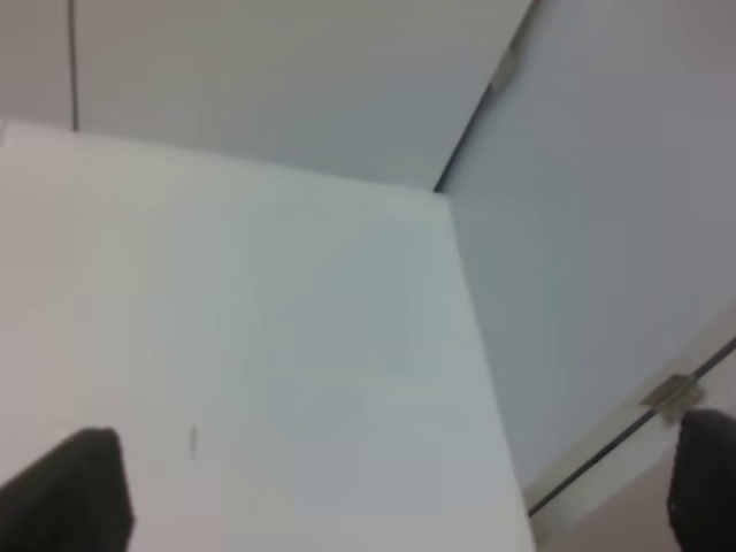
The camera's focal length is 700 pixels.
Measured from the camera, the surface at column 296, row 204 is 0.763 metres away.
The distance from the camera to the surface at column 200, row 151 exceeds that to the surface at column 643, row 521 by 0.201 metres.
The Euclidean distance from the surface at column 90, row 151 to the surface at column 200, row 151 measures 0.110 metres.
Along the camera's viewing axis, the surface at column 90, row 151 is 0.721 metres out.
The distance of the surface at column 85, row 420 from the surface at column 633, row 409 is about 0.407 metres.
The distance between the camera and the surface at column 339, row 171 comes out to 0.805 metres.
